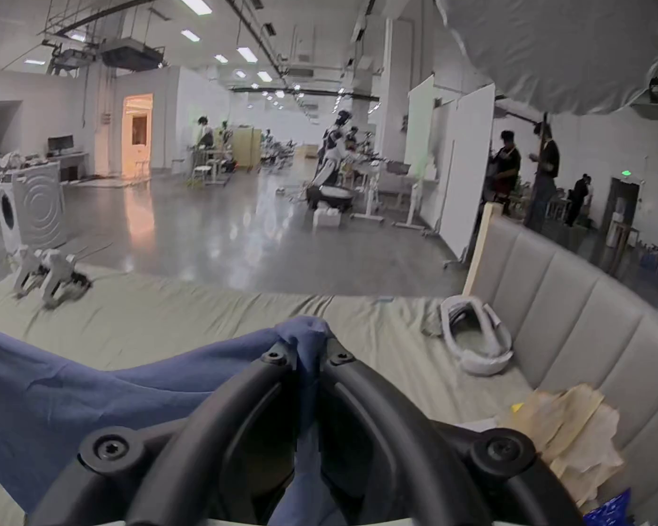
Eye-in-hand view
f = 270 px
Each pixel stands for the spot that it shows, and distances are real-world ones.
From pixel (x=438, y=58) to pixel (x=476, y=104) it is 4.26 m.
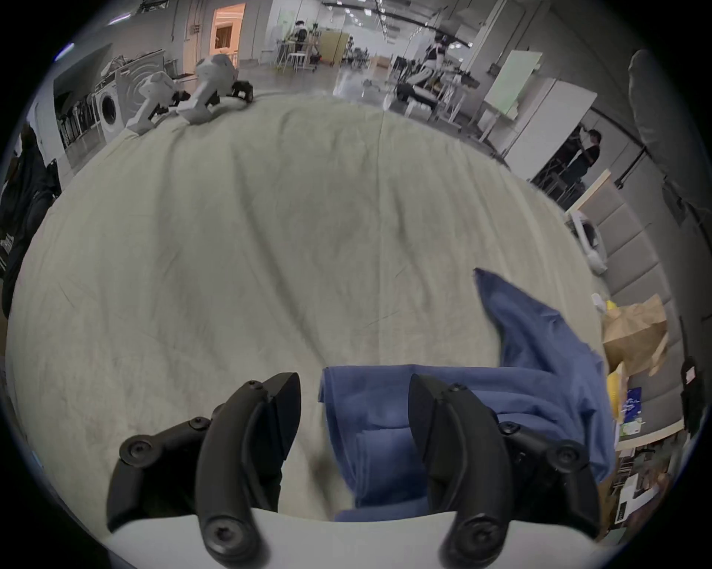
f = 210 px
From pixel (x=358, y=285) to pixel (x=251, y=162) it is 0.24 m.
